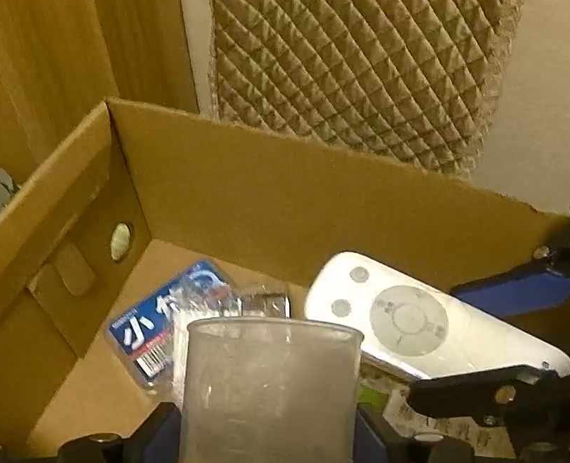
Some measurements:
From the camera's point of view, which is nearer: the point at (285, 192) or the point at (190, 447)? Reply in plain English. When the point at (285, 192) and the point at (190, 447) are compared by distance to the camera, the closer is the point at (190, 447).
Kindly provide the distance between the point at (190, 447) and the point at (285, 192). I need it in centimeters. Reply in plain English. Between the point at (190, 447) and the point at (285, 192), the distance is 17.0 cm.
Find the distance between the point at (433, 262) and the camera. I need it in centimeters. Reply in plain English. The distance between the camera and the point at (433, 262) comes out to 27.7 cm.
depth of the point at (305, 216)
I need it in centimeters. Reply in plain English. The distance from the camera to the point at (305, 216) is 29.4 cm.
